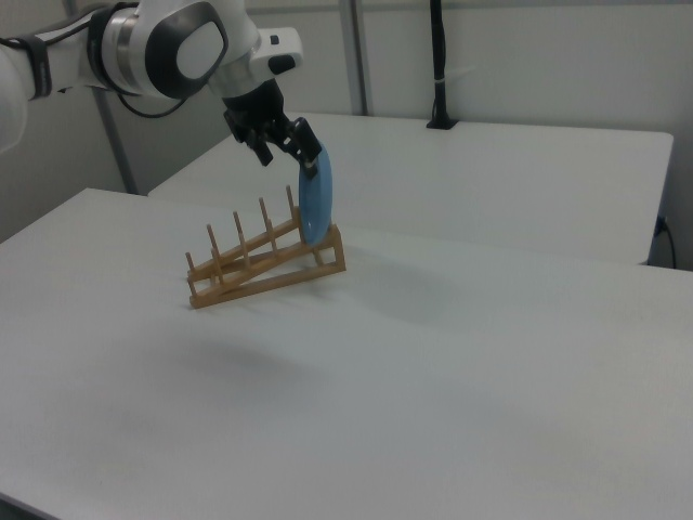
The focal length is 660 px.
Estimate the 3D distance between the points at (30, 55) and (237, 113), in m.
0.26
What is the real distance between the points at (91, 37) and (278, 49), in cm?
21.6
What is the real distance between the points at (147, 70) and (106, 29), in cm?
7.9
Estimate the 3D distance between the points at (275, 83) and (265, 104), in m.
0.03
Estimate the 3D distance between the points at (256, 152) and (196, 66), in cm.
26.3
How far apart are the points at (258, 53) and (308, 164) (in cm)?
17.7
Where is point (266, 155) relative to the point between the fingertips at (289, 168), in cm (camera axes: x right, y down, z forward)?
-3.6, -2.2, 1.6
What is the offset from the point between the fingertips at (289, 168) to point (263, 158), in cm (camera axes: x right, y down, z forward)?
-4.0, -1.7, 1.3
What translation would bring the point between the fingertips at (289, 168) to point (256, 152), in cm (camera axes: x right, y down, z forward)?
-5.0, -2.4, -0.4
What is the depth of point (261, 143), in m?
0.98
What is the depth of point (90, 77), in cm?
75.9
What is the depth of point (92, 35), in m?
0.74
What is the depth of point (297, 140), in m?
0.88
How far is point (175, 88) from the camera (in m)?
0.72
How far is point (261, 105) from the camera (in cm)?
85.3
